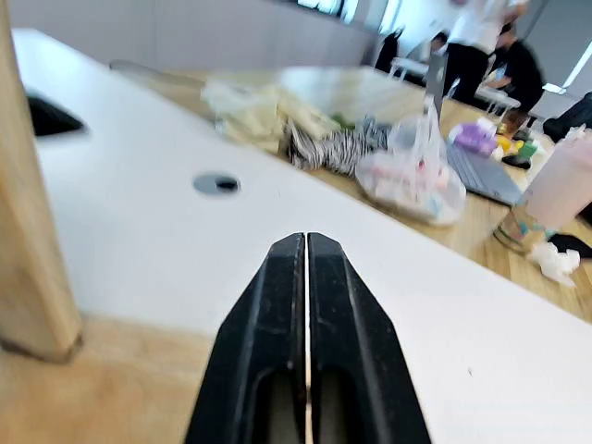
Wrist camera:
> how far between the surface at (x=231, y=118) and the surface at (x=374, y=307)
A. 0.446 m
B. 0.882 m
A. 0.446 m
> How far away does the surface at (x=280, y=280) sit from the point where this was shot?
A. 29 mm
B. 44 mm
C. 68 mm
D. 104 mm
C. 68 mm
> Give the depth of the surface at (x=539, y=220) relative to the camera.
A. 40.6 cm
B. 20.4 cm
A. 40.6 cm
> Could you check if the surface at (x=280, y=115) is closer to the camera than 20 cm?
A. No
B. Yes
A. No
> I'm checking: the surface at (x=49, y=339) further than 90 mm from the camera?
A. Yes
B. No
A. Yes
